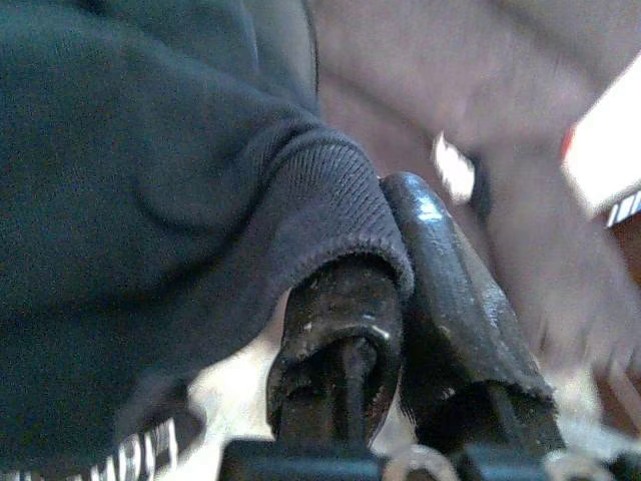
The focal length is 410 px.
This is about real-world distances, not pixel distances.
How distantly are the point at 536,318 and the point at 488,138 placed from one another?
0.455 meters

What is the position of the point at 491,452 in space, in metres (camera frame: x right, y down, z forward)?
(0.025, 0.031, 0.058)

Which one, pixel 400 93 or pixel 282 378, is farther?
pixel 400 93

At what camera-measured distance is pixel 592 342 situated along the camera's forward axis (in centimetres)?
71.3

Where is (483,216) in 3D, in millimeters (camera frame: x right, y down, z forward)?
(343, -36, 849)

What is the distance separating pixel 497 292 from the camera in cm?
6.1

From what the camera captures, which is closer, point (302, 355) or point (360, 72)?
point (302, 355)

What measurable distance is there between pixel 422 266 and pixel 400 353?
0.043 ft

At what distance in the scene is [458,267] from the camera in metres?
0.060

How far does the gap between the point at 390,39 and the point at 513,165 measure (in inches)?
15.74

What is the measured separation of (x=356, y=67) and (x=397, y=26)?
0.110 metres

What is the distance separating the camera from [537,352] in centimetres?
68.2

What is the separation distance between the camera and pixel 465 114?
92.0 cm

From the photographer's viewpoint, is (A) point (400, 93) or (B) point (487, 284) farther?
(A) point (400, 93)

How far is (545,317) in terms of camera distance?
0.699m

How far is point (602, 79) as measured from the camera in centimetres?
94.2

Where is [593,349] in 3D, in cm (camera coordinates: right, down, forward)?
(48.3, 20.3, 71.3)

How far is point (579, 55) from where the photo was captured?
2.937ft

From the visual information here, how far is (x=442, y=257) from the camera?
0.061m

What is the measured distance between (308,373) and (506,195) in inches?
35.67

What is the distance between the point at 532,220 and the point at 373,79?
17.28 inches
